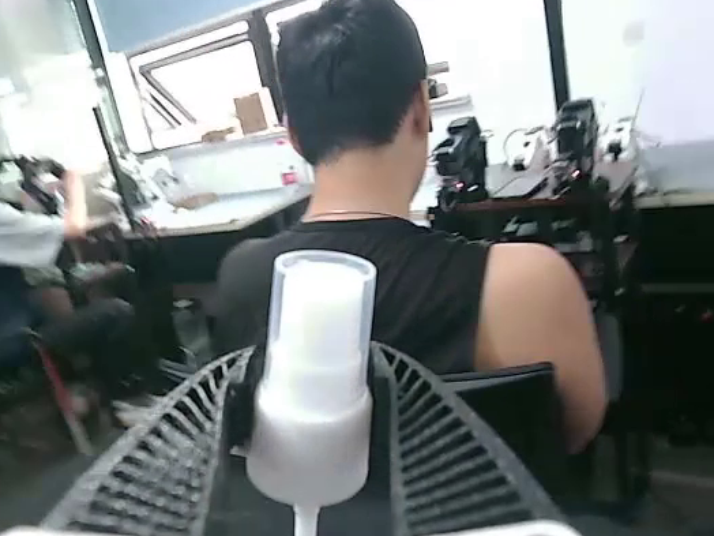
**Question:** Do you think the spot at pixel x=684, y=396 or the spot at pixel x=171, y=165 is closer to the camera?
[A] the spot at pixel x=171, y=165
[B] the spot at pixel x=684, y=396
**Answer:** B

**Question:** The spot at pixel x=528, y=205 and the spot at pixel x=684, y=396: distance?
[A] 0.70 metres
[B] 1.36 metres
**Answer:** A

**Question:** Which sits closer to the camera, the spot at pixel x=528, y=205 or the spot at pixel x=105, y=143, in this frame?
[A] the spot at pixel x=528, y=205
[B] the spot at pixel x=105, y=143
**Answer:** A

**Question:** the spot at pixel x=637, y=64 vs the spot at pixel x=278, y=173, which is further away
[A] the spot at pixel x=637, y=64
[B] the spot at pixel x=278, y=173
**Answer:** B

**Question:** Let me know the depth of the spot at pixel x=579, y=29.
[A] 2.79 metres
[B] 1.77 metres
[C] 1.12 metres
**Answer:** B

